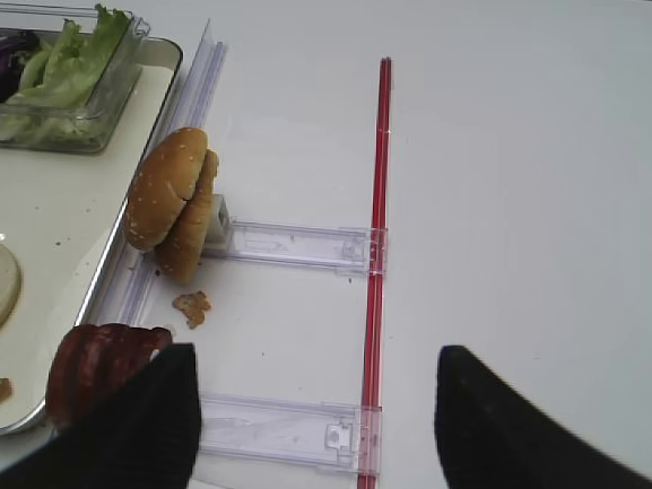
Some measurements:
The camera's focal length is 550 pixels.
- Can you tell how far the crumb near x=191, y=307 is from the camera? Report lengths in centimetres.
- about 37.2 cm
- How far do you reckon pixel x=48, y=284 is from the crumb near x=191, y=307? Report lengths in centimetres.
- about 10.2 cm
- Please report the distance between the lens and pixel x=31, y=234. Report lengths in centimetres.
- about 40.3 cm
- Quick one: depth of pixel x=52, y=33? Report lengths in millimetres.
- about 497 mm
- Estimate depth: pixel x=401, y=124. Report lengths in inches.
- about 18.9 in
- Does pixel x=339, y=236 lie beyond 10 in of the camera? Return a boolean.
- true
